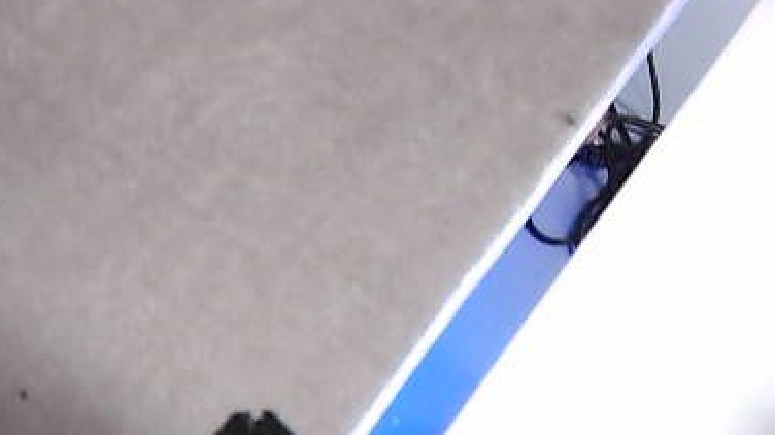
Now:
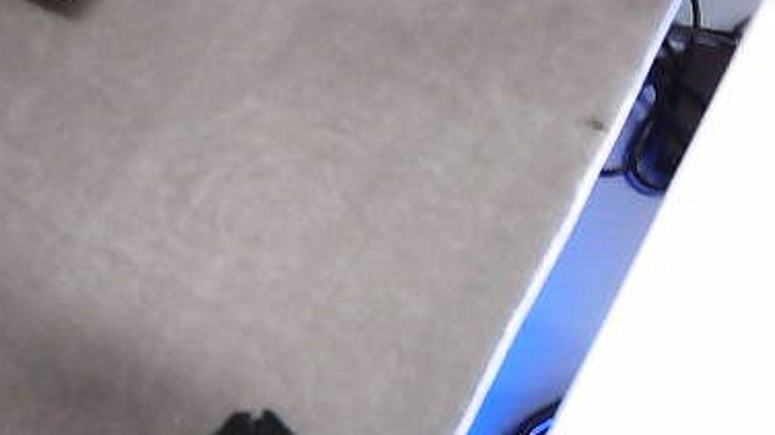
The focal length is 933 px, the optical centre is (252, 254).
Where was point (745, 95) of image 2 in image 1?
[700, 119]
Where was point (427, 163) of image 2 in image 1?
[415, 126]
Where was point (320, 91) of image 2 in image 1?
[329, 47]
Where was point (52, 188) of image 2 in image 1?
[68, 85]
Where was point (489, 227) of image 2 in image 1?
[460, 189]
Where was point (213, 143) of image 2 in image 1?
[224, 73]
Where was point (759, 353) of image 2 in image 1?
[677, 333]
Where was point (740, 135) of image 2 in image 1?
[691, 150]
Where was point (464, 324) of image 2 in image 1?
[425, 267]
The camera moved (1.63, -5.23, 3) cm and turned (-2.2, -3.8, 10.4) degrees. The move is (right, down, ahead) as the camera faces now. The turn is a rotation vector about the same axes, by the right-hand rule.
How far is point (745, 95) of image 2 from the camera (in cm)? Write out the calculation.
Same point in image 1: (700, 119)
Lens distortion: small
With the camera's turn undone = (700, 119) rotated by (2.2, 3.8, -10.4) degrees = (746, -11)
Disparity in y = -11 - 95 = -106 px
Pixels from centre = -11 - 254 = -265 px
Depth = (focal length * move down - pixels from centre * move ahead) / disparity = (933 * (-5.23) - (-265) * 3) / (-106) = (-4879.59 - (-795)) / (-106) = -4084.59 / (-106) = 38.5 cm
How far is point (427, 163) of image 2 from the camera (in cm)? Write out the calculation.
Same point in image 1: (415, 126)
Lens distortion: small
With the camera's turn undone = (415, 126) rotated by (2.2, 3.8, -10.4) degrees = (451, 54)
Disparity in y = 54 - 163 = -109 px
Pixels from centre = 54 - 254 = -200 px
Depth = (focal length * move down - pixels from centre * move ahead) / disparity = (933 * (-5.23) - (-200) * 3) / (-109) = (-4879.59 - (-600)) / (-109) = -4279.59 / (-109) = 39.3 cm
